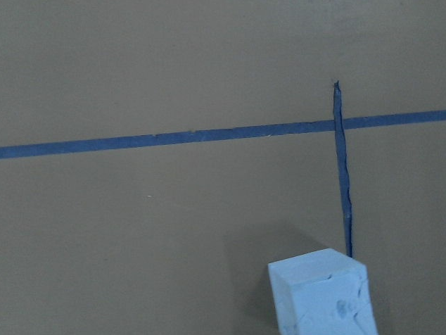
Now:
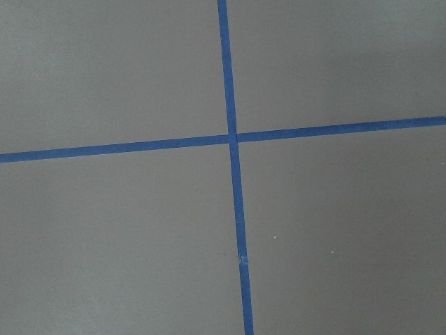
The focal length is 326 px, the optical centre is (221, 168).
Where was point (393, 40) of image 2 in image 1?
[97, 37]
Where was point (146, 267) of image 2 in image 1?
out of view
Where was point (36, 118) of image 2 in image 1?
out of view
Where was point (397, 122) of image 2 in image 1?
[101, 142]
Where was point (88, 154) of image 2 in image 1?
out of view
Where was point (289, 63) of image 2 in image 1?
out of view
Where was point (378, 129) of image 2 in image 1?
[76, 151]
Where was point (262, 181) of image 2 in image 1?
out of view
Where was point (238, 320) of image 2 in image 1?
out of view
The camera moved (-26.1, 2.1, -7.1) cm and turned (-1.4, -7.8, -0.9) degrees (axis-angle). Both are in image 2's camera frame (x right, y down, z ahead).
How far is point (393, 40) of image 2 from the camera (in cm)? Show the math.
In image 1: (97, 37)
Lens distortion: small
Without the rotation = (97, 37) rotated by (1.4, 7.8, 0.9) degrees = (147, 32)
Shift in x = 147 − 393 = -246 px
Pixels from centre = 147 − 221 = -74 px
Depth = (focal length × move right − pixels from centre × move ahead) ÷ shift = (326 × (-26.1) − (-74) × (-7.1)) ÷ (-246) = (-8508.6 − 525.4) ÷ (-246) = -9034 ÷ (-246) = 36.7 cm
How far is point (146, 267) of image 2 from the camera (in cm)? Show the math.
In image 1: out of view, so can't triangulate
Depth by eye ≈ 37.5 cm
